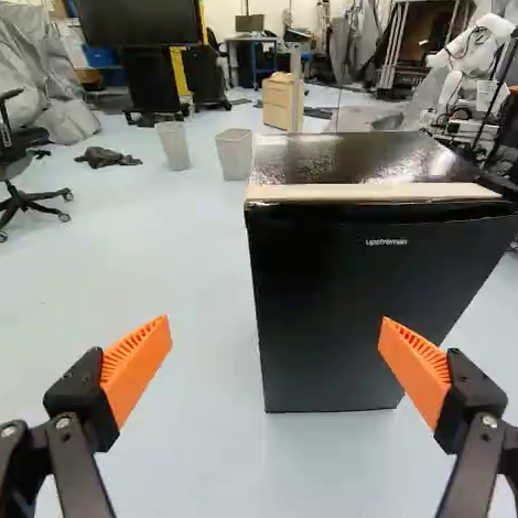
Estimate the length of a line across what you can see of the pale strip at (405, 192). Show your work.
Actual size: about 41.9 cm
Opposite edges: (247, 192), (495, 192)
Apparent size = 495 - 247 = 248 px
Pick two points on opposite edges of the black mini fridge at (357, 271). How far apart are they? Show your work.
Actual size: about 45.3 cm
Opposite edges: (251, 275), (495, 266)
Apparent size = sqrt((495 - 251)^2 + (275 - 266)^2) = 244 px
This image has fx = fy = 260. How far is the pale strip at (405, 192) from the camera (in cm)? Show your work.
Distance from the camera = focal length * actual size / apparent size = 260 * 41.9 / 248 = 43.9 cm
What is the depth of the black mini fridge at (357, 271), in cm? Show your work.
Distance from the camera = focal length * actual size / apparent size = 260 * 45.3 / 244 = 48.3 cm
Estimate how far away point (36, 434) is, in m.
0.101
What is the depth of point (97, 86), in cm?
471.6
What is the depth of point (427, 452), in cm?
80.5
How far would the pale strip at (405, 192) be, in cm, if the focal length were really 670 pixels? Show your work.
Distance from the camera = focal length * actual size / apparent size = 670 * 41.9 / 248 = 113.2 cm
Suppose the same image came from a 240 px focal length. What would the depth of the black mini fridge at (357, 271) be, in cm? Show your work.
Distance from the camera = focal length * actual size / apparent size = 240 * 45.3 / 244 = 44.6 cm
